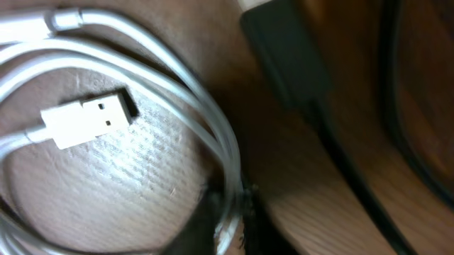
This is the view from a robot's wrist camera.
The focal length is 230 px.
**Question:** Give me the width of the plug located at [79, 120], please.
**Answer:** The plug located at [79, 120]: about 14 mm.

